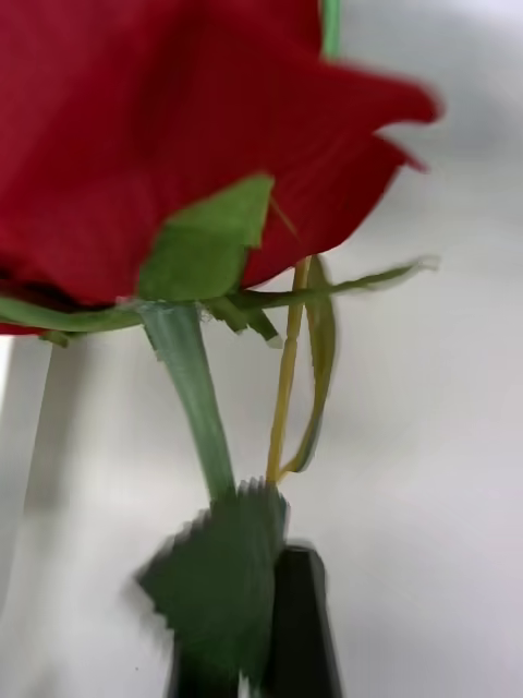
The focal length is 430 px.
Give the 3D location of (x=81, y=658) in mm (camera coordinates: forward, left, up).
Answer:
(180, 76, -132)

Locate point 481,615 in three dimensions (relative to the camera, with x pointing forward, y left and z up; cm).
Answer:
(18.3, -9.6, -11.6)

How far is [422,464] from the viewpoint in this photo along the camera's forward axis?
0.591 ft

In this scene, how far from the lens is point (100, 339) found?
0.175 meters

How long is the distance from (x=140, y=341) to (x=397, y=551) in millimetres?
140

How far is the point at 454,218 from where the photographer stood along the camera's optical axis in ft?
0.580

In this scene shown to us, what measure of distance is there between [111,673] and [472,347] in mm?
207

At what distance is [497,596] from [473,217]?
16.3 cm

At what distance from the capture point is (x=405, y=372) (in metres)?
0.179

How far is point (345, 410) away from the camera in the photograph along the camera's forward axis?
179 millimetres

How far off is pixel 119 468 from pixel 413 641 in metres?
0.147

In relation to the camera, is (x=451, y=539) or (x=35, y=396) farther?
(x=451, y=539)

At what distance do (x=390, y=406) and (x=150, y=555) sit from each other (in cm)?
11.9

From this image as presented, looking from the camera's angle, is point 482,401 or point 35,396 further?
point 482,401

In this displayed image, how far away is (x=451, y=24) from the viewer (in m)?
0.174

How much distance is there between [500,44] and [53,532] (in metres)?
0.275

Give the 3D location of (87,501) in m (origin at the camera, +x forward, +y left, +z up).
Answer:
(0.178, 0.072, -0.064)

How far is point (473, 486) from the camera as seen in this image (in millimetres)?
181

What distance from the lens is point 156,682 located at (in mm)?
181

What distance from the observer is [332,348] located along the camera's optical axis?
0.579ft
